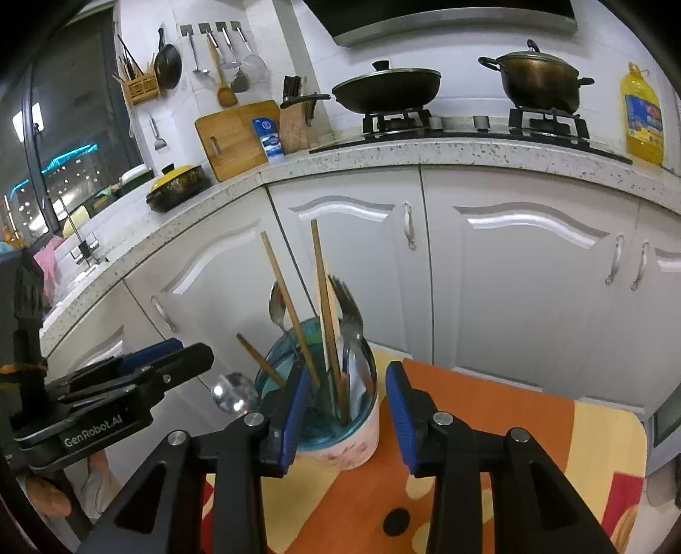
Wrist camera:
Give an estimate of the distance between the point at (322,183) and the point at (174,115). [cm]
~86.6 cm.
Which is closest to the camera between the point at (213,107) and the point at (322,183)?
The point at (322,183).
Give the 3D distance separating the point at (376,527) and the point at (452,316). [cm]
~53.3 cm.
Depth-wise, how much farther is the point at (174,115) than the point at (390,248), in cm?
~13.0 cm.
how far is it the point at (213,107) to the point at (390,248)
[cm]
~86.9 cm.
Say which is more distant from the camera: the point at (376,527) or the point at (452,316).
The point at (452,316).
